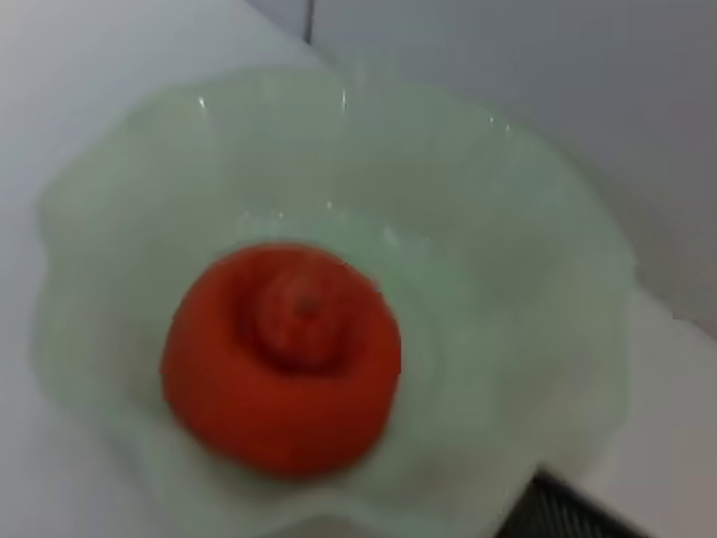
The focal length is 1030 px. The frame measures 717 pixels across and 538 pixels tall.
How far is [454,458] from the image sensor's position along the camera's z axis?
1.255ft

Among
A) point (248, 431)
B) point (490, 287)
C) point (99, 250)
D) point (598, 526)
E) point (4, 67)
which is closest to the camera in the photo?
point (598, 526)

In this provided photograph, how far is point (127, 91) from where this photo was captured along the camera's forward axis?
0.489 m

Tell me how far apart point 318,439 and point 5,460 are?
4.61 inches

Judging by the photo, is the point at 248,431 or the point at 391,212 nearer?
the point at 248,431

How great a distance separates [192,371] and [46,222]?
0.081m

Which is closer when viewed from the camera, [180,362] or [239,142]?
[180,362]

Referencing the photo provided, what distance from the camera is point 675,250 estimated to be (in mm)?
428

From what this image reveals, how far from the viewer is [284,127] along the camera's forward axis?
0.417 metres

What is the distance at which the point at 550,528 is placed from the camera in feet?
0.881

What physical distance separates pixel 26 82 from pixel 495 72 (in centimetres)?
21.6

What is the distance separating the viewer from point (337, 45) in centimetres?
50.5

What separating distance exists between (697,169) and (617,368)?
8.3 cm

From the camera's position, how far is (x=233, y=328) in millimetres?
338

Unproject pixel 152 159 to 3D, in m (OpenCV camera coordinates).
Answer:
(-0.078, -0.041, 0.391)

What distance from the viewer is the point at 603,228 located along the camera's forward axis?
16.45 inches

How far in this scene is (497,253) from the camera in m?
0.427

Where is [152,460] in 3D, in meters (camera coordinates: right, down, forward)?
(-0.066, 0.061, 0.329)

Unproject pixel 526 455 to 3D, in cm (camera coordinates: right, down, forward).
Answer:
(6.3, 6.9, 38.4)

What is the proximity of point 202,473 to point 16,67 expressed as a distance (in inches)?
9.68

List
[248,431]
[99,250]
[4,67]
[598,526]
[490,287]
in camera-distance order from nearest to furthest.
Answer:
[598,526]
[248,431]
[99,250]
[490,287]
[4,67]

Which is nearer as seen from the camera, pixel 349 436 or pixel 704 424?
pixel 349 436

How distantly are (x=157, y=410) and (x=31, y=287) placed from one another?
95 millimetres
